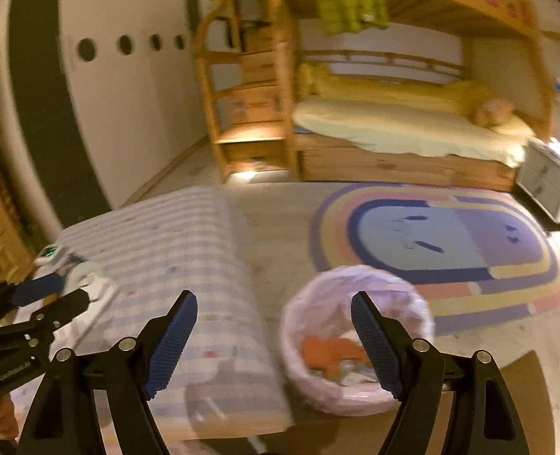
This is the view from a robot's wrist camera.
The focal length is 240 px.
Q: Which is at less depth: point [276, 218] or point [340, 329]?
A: It looks like point [340, 329] is nearer.
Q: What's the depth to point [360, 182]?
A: 51.5 inches.
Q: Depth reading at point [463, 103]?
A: 62.3 inches from the camera.
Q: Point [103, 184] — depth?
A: Somewhere near 45.5 inches.
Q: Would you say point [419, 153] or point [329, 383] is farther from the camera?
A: Point [419, 153], I'd say.
